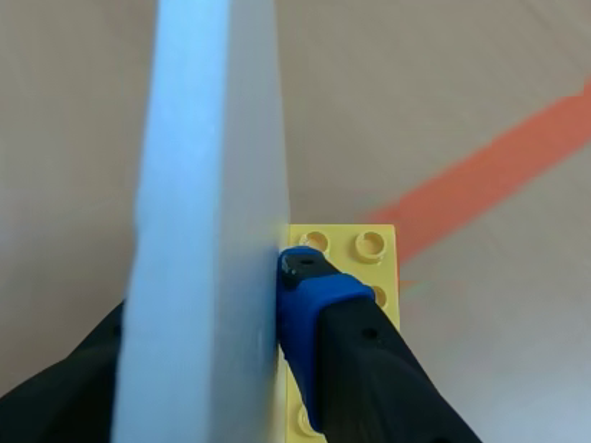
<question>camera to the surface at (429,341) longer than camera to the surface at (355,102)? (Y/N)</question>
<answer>N.</answer>
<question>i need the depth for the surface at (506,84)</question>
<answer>24.0 cm.</answer>
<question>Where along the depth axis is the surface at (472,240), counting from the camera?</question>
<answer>20.7 cm.</answer>
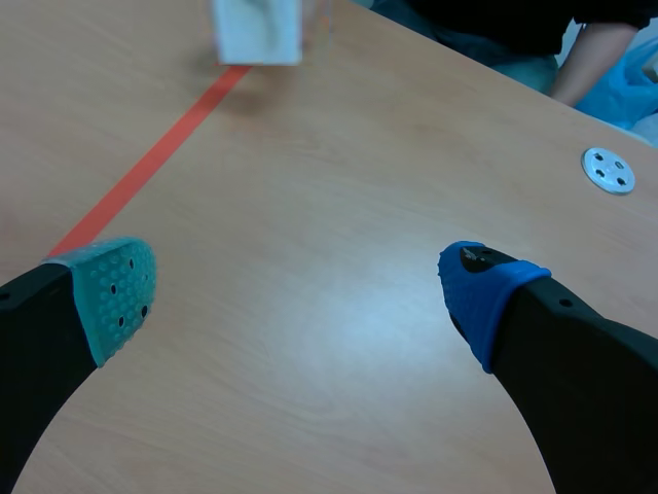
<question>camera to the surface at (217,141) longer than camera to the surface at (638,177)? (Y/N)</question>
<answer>N.</answer>
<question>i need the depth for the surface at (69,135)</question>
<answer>37.6 cm.</answer>
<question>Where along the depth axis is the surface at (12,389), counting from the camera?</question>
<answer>7.5 cm.</answer>
